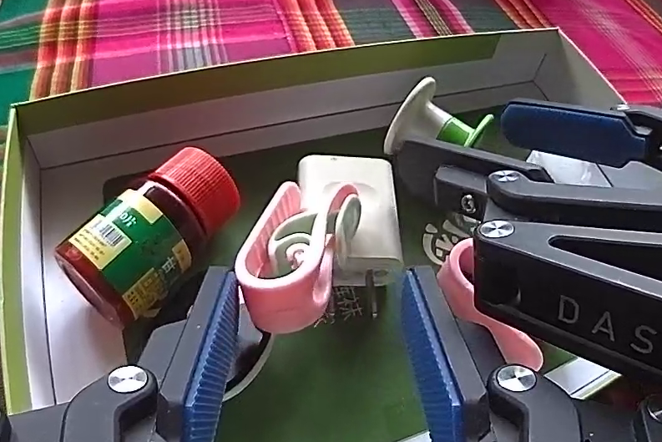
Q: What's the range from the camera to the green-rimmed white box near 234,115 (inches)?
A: ~7.7 in
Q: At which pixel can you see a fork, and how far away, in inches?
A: This image doesn't seem to have a fork in it.
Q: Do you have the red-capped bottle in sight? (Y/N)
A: Y
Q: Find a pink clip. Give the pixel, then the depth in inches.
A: 289,257, 5.2 in
